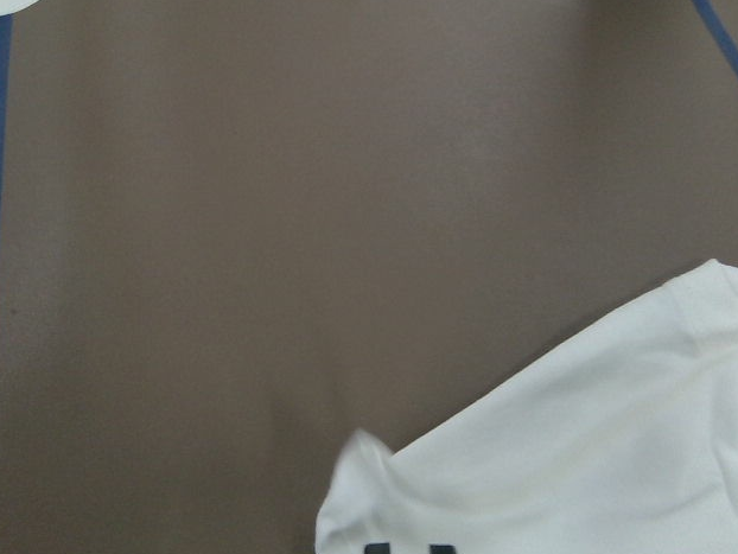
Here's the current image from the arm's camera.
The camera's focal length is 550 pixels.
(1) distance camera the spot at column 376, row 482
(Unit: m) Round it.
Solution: 0.21 m.
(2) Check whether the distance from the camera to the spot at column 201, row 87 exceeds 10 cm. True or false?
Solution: True.
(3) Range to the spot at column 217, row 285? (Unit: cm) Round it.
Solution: 25 cm.
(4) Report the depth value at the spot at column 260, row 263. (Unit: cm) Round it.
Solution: 25 cm.
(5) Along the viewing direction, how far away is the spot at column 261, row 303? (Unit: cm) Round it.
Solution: 25 cm.
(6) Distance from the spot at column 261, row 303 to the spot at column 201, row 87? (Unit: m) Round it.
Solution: 0.13 m.
